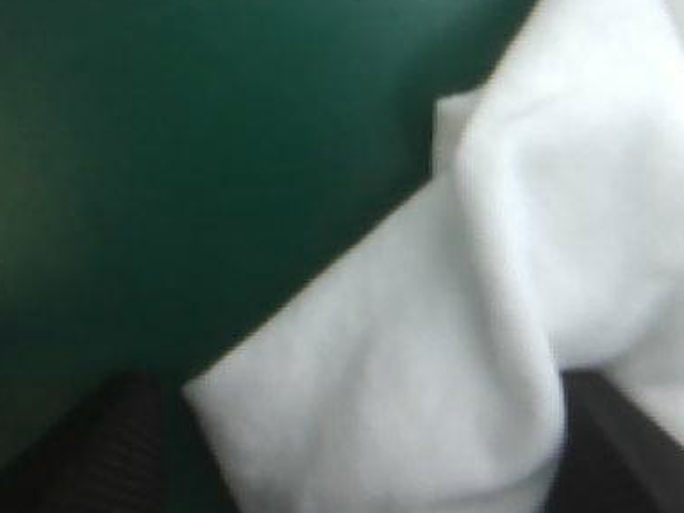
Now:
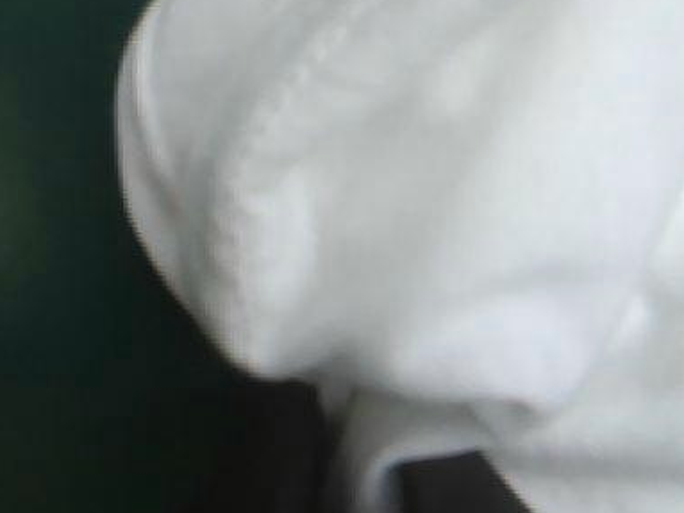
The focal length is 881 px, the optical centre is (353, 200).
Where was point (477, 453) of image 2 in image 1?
on the gripper
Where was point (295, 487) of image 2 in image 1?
on the gripper
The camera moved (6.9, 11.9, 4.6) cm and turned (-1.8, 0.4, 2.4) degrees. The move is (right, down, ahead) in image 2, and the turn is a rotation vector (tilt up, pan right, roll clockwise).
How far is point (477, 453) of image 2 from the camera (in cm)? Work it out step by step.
Match in image 1: it moves with the camera, so can't triangulate
Depth ~ 9.3 cm
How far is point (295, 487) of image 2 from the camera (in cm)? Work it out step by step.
Match in image 1: it moves with the camera, so can't triangulate
Depth ~ 8.7 cm
